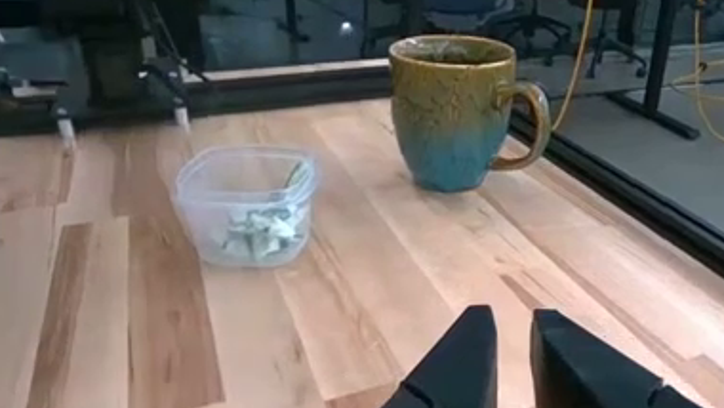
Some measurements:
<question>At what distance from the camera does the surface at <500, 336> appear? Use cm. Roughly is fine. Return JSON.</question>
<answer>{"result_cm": 35}</answer>
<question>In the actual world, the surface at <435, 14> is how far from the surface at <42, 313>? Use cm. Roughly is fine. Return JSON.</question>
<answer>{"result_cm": 246}</answer>
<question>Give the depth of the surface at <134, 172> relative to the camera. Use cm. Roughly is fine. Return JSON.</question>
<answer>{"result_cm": 58}</answer>
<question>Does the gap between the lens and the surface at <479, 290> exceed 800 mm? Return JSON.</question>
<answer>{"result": false}</answer>
